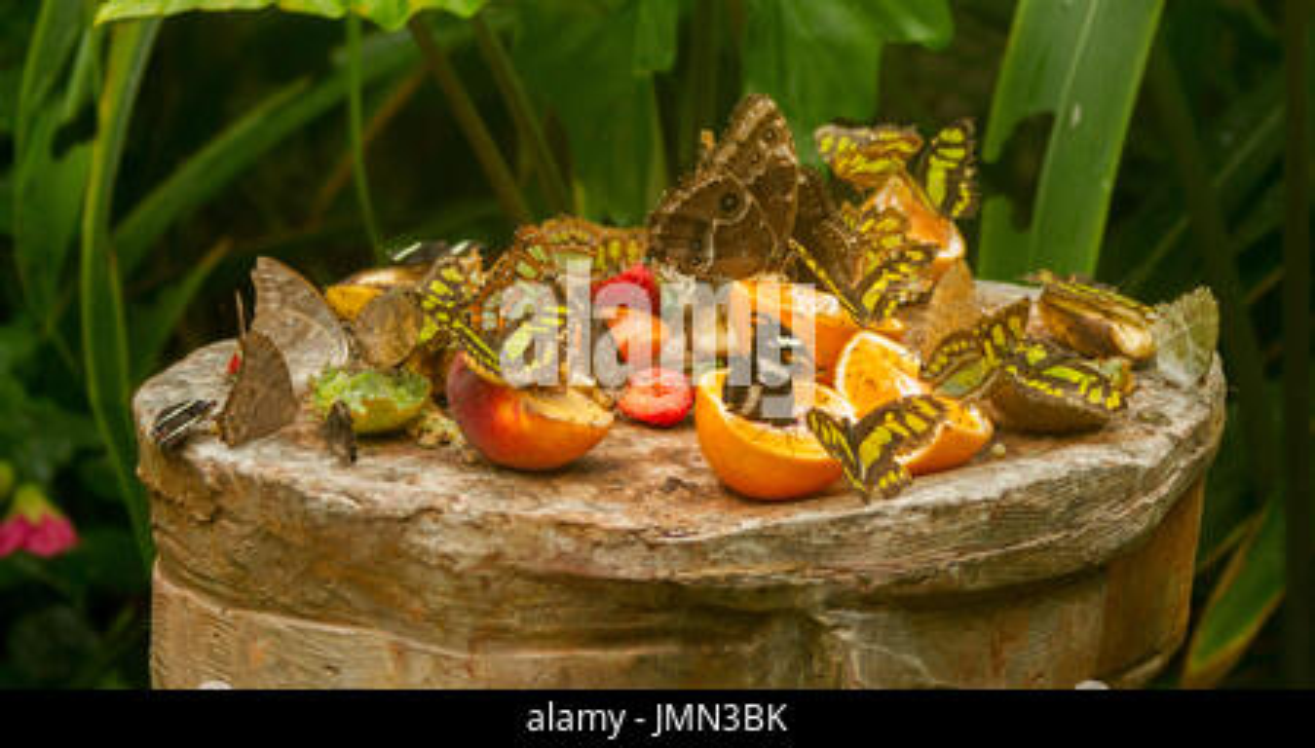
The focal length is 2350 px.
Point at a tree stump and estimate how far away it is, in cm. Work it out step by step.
Location: (670, 562)
Edge pixels: (162, 562), (1187, 562)
Size in pixels = 1187 − 162 = 1025 px
Real size ≈ 47.1 cm
Distance from the camera = focal length × real size ÷ size in pixels = 2350 × 47.1 ÷ 1025 = 108.0 cm
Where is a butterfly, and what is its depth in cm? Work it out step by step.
Location: (732, 200)
Edge pixels: (688, 273), (781, 115)
Size in pixels = √((781 − 688)² + (273 − 115)²) = 183 px
Real size ≈ 9.2 cm
Distance from the camera = focal length × real size ÷ size in pixels = 2350 × 9.2 ÷ 183 = 118.1 cm
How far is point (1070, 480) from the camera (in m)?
1.103
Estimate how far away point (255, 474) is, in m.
1.100
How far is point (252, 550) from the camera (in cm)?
110.4
